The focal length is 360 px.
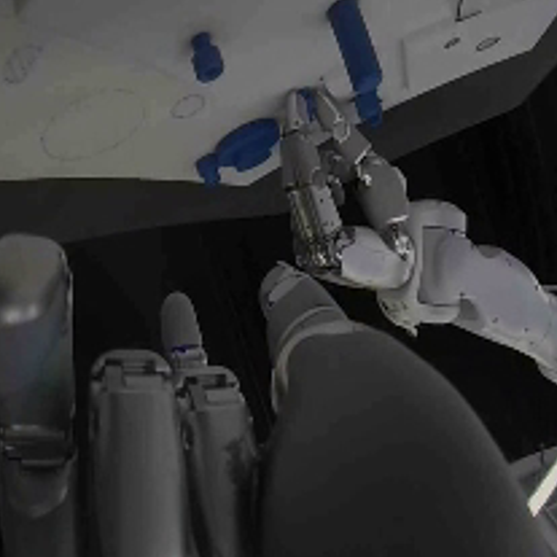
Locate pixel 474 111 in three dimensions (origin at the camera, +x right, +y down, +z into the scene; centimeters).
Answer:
(34.9, -25.1, 58.5)

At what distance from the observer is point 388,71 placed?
0.965 ft

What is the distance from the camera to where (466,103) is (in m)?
0.511

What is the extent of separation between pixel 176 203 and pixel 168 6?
1.008ft

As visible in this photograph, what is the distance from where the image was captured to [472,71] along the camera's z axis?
1.228 feet

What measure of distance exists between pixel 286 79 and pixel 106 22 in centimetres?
14.8

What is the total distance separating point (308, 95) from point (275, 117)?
3.4cm

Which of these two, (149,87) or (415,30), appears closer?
(149,87)

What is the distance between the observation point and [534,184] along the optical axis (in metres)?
1.241

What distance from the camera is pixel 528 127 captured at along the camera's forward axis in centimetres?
121.5

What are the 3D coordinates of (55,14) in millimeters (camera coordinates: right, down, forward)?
(-70, -71, 94)

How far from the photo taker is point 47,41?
118 millimetres

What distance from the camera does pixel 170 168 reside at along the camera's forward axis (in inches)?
11.94

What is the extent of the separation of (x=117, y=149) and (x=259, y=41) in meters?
0.115

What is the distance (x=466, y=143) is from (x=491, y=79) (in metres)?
0.959

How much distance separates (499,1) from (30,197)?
0.320m

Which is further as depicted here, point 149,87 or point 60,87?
point 149,87

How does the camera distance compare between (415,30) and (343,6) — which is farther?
(415,30)

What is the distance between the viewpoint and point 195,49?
0.146 m

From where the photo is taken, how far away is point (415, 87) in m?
0.350

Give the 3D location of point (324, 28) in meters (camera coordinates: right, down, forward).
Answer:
(0.024, -0.109, 0.183)

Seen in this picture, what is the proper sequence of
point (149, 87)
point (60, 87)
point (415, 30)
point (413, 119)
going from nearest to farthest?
point (60, 87) < point (149, 87) < point (415, 30) < point (413, 119)

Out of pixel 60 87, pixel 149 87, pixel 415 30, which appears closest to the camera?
pixel 60 87
